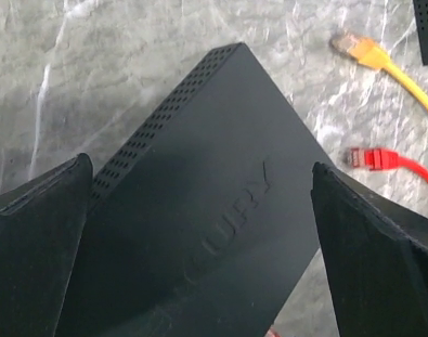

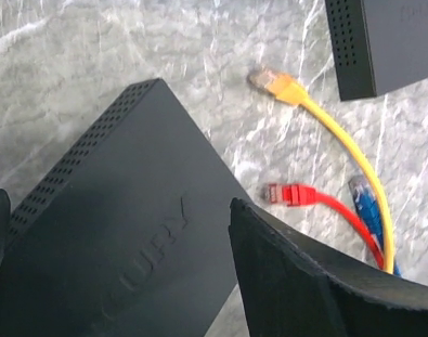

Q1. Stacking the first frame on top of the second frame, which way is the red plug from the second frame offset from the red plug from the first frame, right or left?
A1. left

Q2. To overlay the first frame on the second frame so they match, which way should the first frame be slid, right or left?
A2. left

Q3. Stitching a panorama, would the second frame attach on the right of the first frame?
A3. yes

